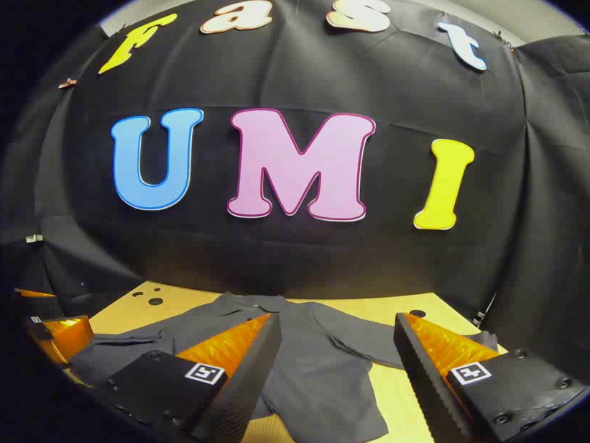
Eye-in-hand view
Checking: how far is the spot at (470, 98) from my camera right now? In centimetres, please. Looks like 47.0 cm.
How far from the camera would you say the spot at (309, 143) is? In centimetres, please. I'd say 52.9 cm.
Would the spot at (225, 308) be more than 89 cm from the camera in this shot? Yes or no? no
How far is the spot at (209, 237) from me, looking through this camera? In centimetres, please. Roughly 63.9 cm from the viewpoint.
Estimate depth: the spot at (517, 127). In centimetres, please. Estimated at 48.3 cm.
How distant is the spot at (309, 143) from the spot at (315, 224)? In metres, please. About 0.240 m.
